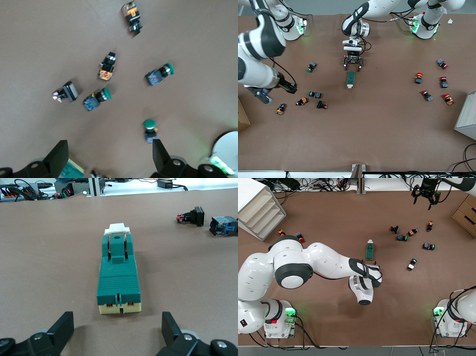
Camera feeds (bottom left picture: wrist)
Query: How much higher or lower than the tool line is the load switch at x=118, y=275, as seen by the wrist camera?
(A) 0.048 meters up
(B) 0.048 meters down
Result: A
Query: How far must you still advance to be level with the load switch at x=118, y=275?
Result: 0.007 meters.
